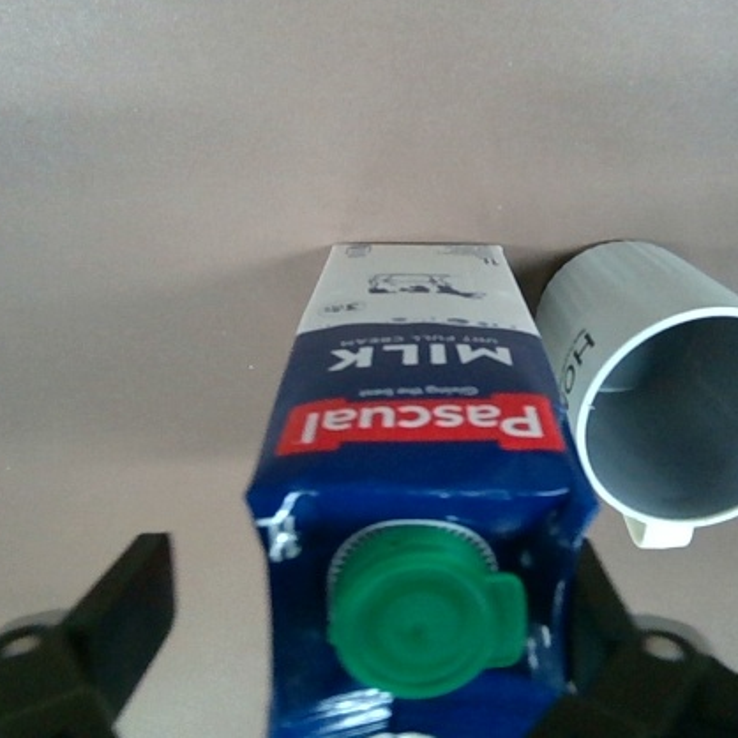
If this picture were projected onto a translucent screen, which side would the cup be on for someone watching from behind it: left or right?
left
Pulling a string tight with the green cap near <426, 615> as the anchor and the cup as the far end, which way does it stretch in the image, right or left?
right
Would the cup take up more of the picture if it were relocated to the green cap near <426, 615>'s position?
yes
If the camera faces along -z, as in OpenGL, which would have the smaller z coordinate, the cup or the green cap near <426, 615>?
the cup
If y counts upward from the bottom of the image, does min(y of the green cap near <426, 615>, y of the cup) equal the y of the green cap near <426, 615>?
yes
